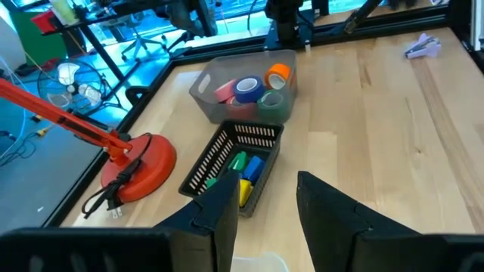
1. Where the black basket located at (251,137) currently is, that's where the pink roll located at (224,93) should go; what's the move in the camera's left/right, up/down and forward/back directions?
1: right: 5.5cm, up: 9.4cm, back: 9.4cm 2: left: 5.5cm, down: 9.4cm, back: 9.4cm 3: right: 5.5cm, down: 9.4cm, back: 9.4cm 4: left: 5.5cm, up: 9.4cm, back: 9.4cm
3
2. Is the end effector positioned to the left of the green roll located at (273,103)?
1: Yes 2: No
1
